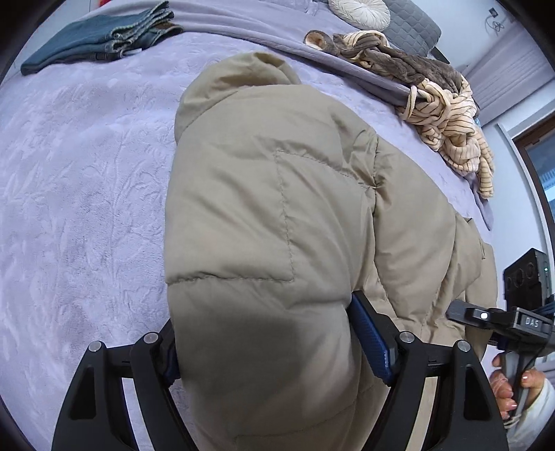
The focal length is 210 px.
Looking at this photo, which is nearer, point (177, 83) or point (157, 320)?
point (157, 320)

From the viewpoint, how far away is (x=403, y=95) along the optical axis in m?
0.392

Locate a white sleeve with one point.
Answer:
(536, 416)

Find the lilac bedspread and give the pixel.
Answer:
(76, 194)

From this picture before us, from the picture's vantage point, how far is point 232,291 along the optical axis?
0.081m

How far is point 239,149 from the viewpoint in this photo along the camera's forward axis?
0.333 ft

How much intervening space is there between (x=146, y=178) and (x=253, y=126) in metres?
0.116

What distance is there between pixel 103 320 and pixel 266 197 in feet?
0.521

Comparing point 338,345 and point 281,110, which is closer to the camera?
point 338,345

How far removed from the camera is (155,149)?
170 mm

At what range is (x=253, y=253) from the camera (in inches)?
3.42

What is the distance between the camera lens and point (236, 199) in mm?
94

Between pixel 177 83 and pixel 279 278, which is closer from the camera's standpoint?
pixel 279 278

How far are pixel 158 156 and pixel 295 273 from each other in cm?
17.2

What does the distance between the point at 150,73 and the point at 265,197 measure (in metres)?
0.291

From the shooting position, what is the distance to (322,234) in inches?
4.00

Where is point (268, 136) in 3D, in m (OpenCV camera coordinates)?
(-0.006, -0.054, 0.106)

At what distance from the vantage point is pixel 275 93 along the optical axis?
0.121m

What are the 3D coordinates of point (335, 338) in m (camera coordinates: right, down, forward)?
(0.026, 0.047, 0.092)
